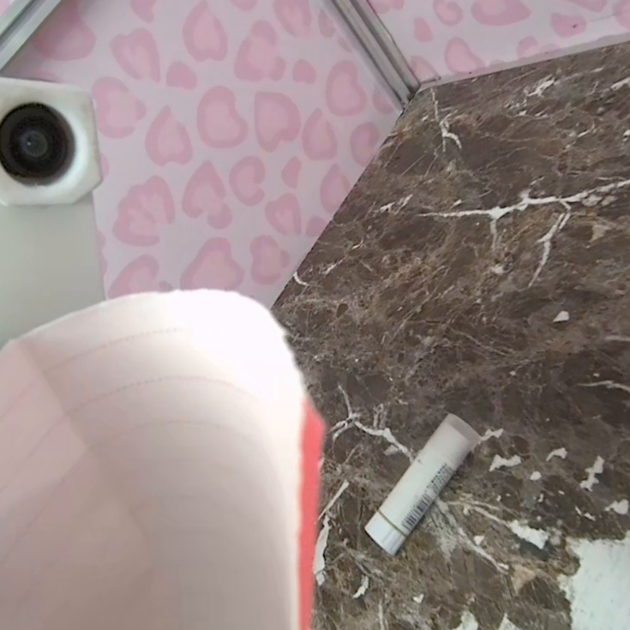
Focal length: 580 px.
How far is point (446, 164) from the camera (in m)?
0.631
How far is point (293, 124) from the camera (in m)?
0.785
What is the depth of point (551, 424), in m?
0.373
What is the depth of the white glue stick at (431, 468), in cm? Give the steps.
Actual span ≈ 9.5 cm
Endpoints: (378, 543), (465, 423)
Apparent span = √((465 − 378)² + (543 − 423)²) = 148 px
Depth = focal length × actual span ÷ apparent span = 580 × 9.5 ÷ 148 = 37.2 cm
